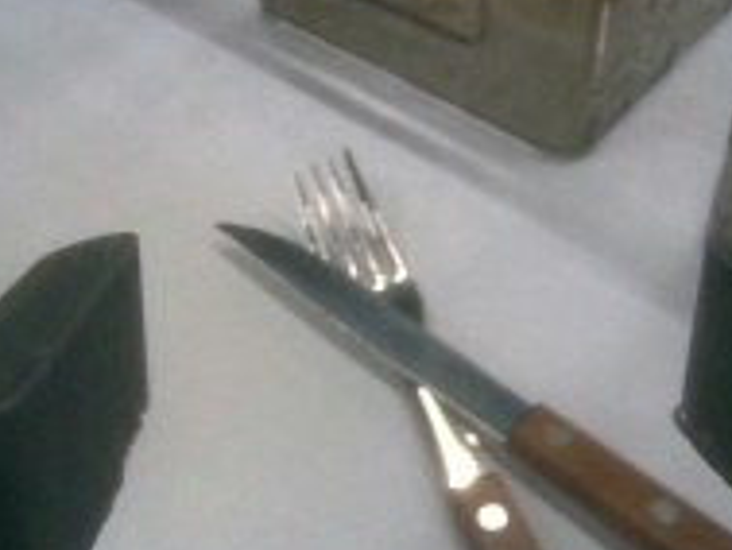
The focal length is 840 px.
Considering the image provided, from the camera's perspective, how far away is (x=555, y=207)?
25.4 centimetres

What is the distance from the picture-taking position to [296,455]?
21.3 centimetres

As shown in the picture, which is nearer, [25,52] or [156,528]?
[156,528]

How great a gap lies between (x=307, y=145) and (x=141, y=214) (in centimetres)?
6.0

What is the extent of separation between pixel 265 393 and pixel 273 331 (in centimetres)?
2.0

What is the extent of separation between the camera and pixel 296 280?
244mm

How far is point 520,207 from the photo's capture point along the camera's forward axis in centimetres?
25.6

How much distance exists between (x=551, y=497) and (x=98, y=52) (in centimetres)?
24.2

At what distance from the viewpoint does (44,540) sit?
0.228 ft

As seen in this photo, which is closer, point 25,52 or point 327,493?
point 327,493

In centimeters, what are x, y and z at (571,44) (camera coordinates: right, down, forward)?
(5.6, -6.3, 22.9)

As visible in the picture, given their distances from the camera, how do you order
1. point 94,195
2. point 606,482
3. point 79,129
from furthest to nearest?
point 79,129
point 94,195
point 606,482

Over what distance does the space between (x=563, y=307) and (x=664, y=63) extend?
9.9 centimetres

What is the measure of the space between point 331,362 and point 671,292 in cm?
9.4

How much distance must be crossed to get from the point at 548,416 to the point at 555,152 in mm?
97

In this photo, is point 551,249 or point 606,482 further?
point 551,249

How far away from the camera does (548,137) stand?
260 millimetres

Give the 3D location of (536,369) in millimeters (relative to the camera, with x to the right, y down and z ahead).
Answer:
(44, 24, 222)

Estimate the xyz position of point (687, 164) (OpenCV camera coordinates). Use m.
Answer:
(0.098, -0.034, 0.259)

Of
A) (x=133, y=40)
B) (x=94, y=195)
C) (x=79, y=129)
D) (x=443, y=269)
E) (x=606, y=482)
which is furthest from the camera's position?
(x=133, y=40)

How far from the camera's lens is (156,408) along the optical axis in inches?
8.88

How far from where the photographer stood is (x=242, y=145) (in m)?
0.29

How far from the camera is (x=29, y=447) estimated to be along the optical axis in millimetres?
66
